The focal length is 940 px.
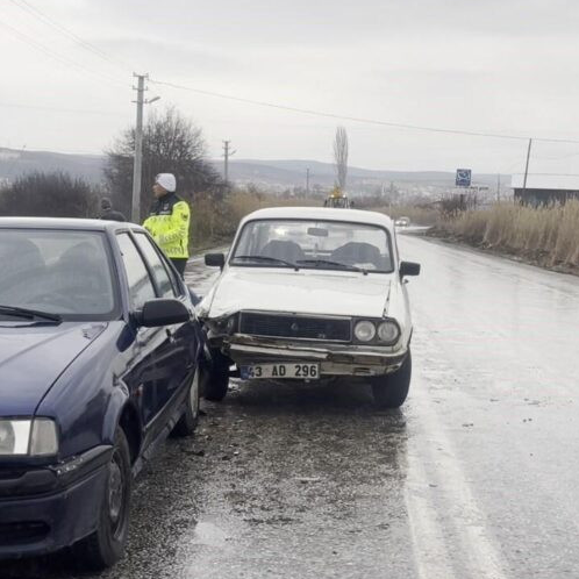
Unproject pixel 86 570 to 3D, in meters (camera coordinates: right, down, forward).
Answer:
(-0.86, 1.19, 3.98)

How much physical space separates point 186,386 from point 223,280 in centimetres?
207

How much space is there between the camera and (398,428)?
694 centimetres

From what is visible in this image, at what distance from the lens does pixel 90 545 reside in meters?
3.87

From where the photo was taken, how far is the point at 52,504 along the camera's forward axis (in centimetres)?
351

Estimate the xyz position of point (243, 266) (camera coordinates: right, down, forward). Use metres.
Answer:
(-0.42, -0.21, 8.57)

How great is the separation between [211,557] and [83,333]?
1208 mm

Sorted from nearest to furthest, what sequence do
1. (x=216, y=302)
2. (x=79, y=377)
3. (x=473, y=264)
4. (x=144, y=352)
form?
1. (x=79, y=377)
2. (x=144, y=352)
3. (x=216, y=302)
4. (x=473, y=264)

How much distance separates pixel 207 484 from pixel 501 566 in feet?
6.17

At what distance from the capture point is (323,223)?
29.4 feet

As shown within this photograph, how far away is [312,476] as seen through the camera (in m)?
5.63

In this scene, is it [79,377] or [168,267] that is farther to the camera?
[168,267]

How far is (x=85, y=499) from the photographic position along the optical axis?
3694mm

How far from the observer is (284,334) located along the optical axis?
280 inches

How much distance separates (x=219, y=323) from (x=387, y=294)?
1448 mm

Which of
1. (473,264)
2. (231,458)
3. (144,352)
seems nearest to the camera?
(144,352)

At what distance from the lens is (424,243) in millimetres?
46168

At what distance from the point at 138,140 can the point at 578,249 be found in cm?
2537

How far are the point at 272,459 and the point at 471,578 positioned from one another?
2.15 m

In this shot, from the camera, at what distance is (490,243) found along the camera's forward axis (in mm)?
41365

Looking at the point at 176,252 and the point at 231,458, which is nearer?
the point at 231,458

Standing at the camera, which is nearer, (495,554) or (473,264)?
(495,554)

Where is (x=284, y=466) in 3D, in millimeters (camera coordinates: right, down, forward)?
(-33, 1104, 5820)
